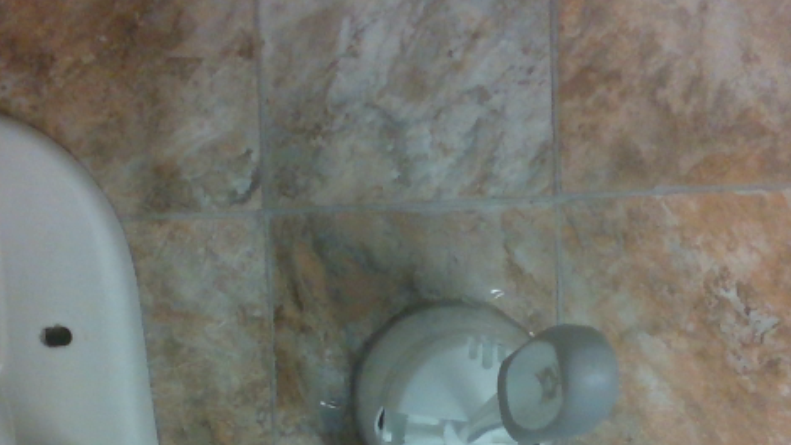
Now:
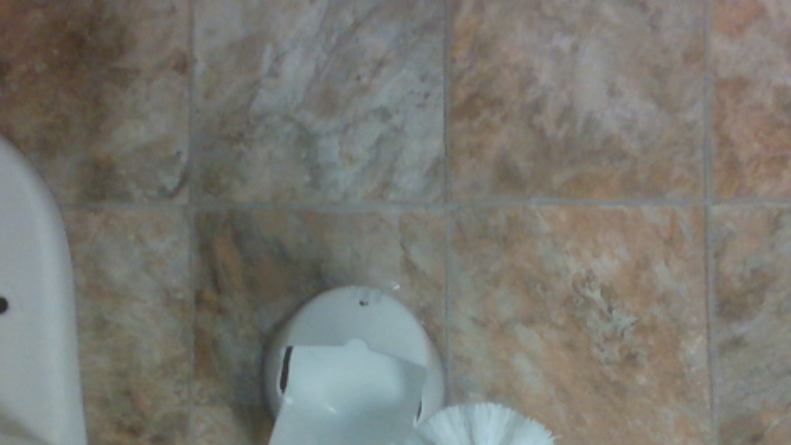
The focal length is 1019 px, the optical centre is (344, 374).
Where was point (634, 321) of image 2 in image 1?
[776, 322]
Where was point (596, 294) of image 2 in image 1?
[731, 293]
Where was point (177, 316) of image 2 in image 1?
[256, 336]
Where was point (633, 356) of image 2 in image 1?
[774, 363]
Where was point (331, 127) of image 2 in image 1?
[420, 113]
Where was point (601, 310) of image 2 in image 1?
[737, 313]
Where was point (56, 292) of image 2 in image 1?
[122, 318]
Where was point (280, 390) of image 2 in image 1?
[378, 428]
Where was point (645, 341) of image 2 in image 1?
[788, 345]
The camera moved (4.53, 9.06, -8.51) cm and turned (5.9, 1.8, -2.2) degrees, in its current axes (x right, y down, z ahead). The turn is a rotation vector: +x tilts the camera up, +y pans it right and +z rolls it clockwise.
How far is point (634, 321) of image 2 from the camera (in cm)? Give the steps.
In image 1: (776, 322)
Lens distortion: small
With the camera's turn undone = (776, 322) rotated by (-5.9, -1.8, 2.2) degrees = (739, 443)
Parallax in y = 443 − 321 = 122 px
Pixels from centre = 443 − 374 = 69 px
Depth = (focal length × move down − pixels from centre × move ahead) / parallax = (1019 × 9.06 − 69 × (-8.51)) / 122 = (9232.14 − (-587.19)) / 122 = 9819.33 / 122 = 80.5 cm
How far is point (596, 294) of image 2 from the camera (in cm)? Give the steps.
In image 1: (731, 293)
Lens distortion: small
With the camera's turn undone = (731, 293) rotated by (-5.9, -1.8, 2.2) degrees = (695, 413)
Parallax in y = 413 − 294 = 119 px
Pixels from centre = 413 − 374 = 39 px
Depth = (focal length × move down − pixels from centre × move ahead) / parallax = (1019 × 9.06 − 39 × (-8.51)) / 119 = (9232.14 − (-331.89)) / 119 = 9564.03 / 119 = 80.4 cm
